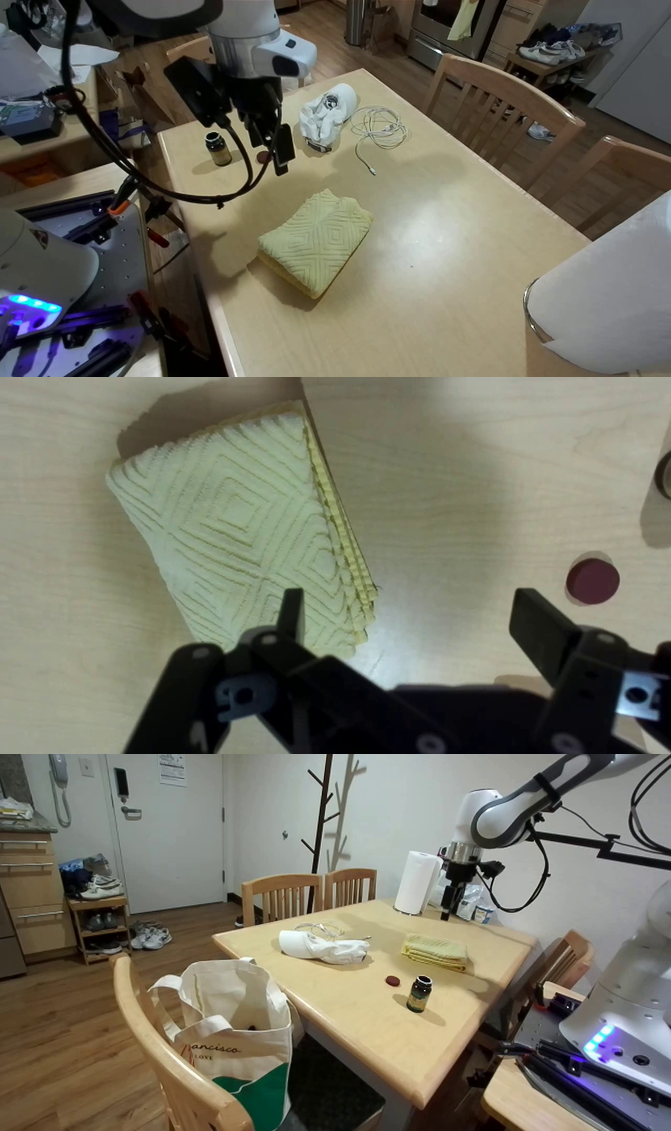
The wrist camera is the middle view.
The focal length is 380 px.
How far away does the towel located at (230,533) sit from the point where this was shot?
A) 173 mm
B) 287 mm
B)
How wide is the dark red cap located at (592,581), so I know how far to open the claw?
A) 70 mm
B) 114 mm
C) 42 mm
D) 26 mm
C)
